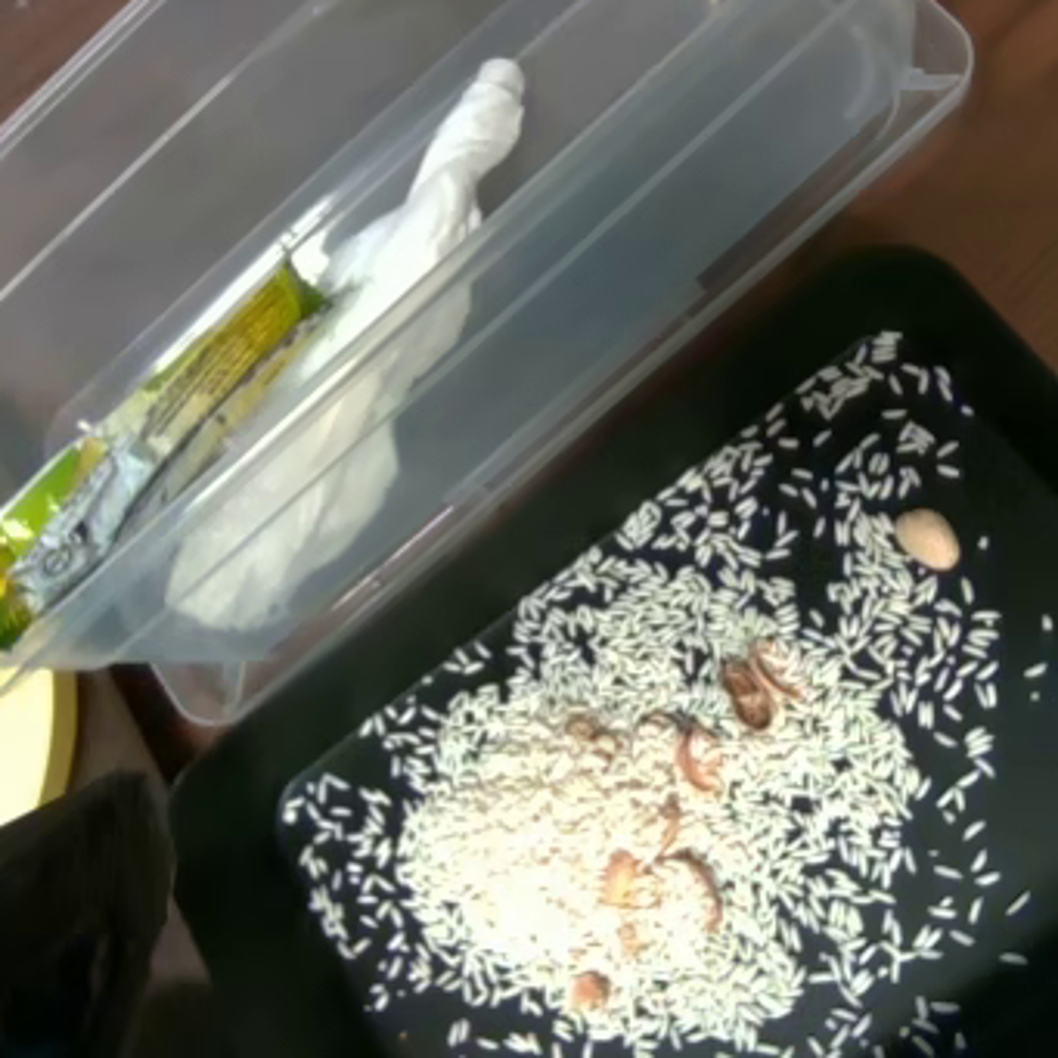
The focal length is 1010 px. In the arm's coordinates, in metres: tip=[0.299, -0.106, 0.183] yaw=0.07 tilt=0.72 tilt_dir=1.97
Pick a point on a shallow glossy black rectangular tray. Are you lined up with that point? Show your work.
Shallow glossy black rectangular tray: pixel (1050, 482)
Going straight down, the gripper lands at: (844, 793)
Error right in the picture ~ 0.059 m
Error up in the picture ~ 0.083 m
Picture right, in the arm's axes = (cos(yaw), sin(yaw)) = (cos(0.07), sin(0.07)) = (0.998, 0.070)
Picture up, in the arm's axes = (-sin(yaw), cos(yaw)) = (-0.070, 0.998)
Move = error right * picture right + error up * picture up = 0.059 * (0.998, 0.070) + 0.083 * (-0.070, 0.998) = (0.053, 0.087) m
Goal = tip + move = (0.299, -0.106) + (0.053, 0.087) = (0.352, -0.019) m
Length of the move = sqrt(0.053**2 + 0.087**2) = 0.102 m
Lined up (within 0.02 m)? 0.102 >= 0.02, so no
